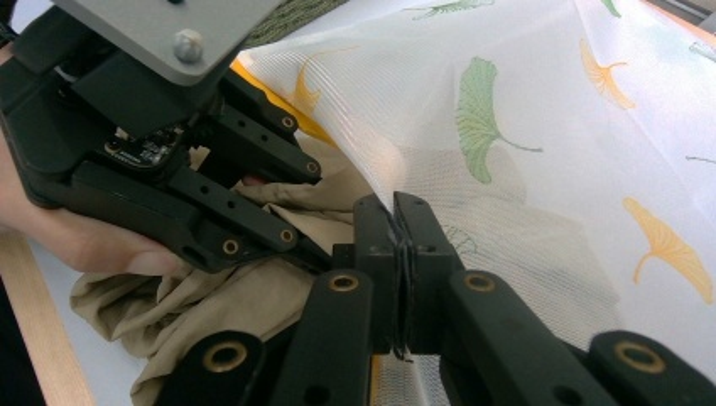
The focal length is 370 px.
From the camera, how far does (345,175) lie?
0.557ft

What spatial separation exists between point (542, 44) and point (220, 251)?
307mm

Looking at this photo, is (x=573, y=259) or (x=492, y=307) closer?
(x=492, y=307)

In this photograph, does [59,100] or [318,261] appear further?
[318,261]

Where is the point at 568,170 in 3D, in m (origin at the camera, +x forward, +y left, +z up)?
(0.257, -0.148, 0.023)

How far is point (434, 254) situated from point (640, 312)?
0.21m

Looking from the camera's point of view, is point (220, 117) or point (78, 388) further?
point (78, 388)

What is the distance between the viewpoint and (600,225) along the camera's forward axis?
0.787ft

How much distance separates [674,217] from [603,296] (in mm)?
82

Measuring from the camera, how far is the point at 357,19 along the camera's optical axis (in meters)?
0.34

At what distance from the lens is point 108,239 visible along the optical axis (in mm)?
121

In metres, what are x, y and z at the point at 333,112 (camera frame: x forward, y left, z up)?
(0.171, 0.011, 0.042)

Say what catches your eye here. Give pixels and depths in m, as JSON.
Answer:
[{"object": "cloth", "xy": [211, 305], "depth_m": 0.160}]

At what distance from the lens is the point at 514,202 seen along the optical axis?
23.9 cm

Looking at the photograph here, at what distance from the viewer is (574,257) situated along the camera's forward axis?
0.23 meters

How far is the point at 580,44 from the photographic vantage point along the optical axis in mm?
314

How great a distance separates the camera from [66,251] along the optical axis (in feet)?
0.39

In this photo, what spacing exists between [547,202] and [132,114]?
0.24 meters
